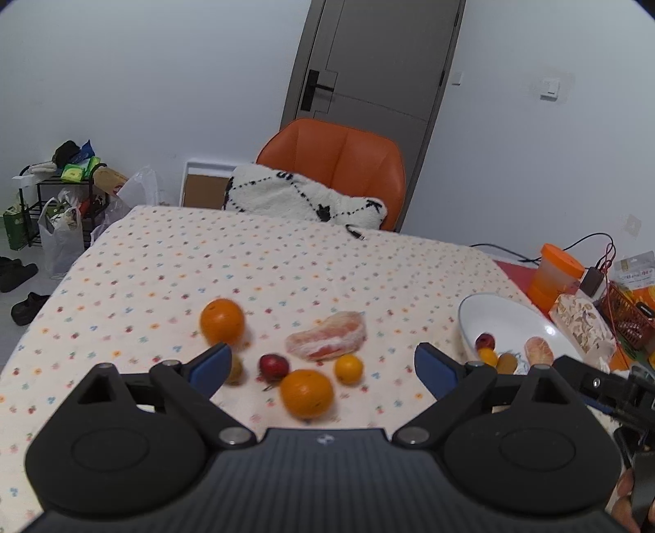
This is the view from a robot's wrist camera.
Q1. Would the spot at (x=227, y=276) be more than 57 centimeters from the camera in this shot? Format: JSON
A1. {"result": false}

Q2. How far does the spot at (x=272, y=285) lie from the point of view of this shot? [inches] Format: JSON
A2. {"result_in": 13.5}

